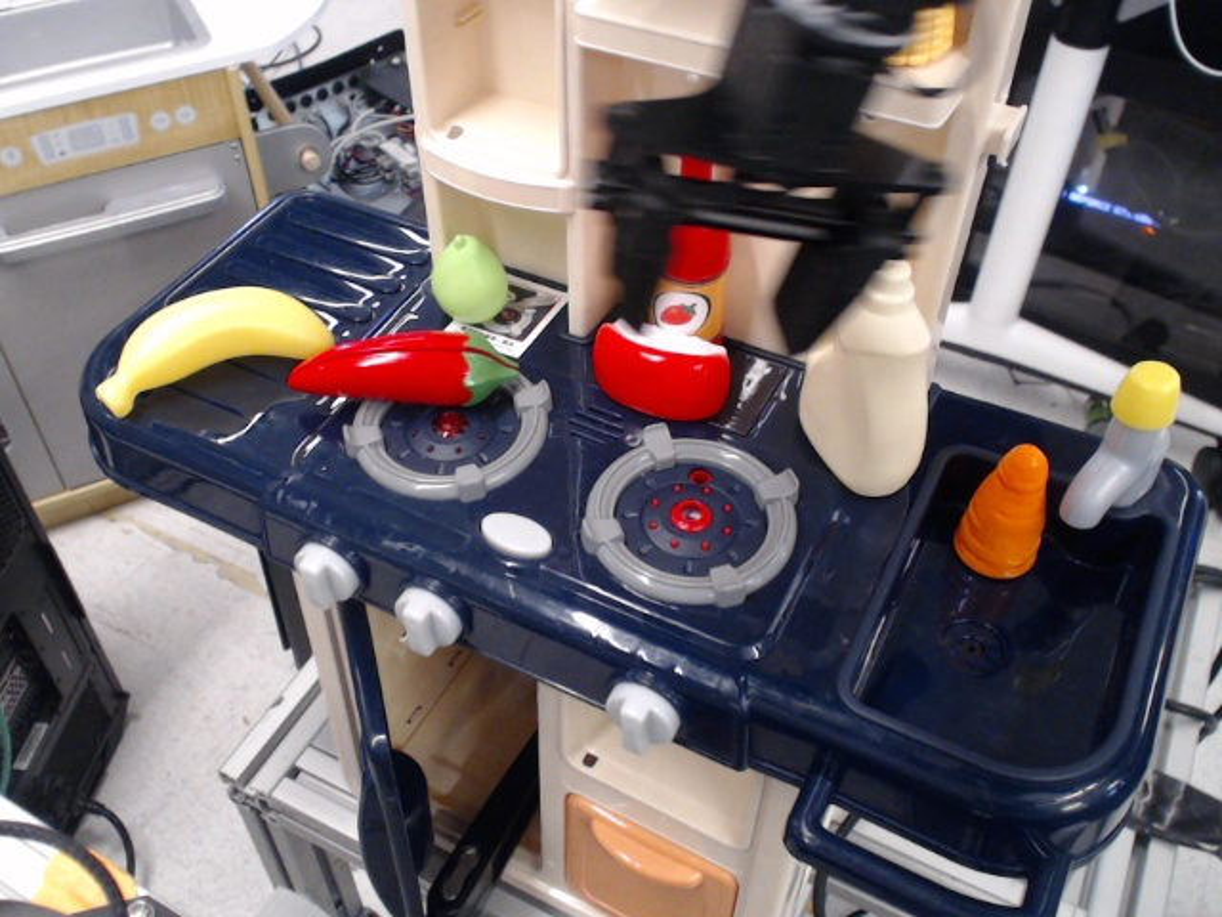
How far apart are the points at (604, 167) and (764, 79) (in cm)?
5.0
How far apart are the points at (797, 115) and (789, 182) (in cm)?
1.9
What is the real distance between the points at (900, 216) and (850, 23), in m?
0.077
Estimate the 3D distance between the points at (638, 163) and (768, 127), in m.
0.038
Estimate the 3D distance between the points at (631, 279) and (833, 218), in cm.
6.2
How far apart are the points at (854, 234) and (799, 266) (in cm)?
3.5
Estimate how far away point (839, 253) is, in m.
0.338
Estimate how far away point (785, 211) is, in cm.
33.5
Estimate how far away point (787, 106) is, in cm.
30.0
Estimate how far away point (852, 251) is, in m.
0.335
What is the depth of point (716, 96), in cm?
33.2
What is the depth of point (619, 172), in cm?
32.3
